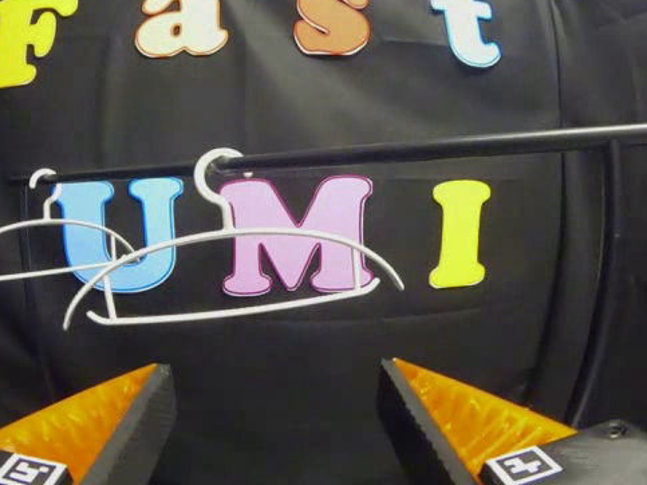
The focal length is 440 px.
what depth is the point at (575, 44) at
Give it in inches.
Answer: Close to 43.5 in.
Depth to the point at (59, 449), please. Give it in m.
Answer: 0.091 m or so.
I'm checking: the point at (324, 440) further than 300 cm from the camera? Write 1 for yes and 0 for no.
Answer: 0
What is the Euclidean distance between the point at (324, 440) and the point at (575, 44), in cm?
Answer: roughly 155.4 cm
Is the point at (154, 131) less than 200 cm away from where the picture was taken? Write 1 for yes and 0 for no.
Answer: 1
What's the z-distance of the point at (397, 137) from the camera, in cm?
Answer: Looks like 104.0 cm.
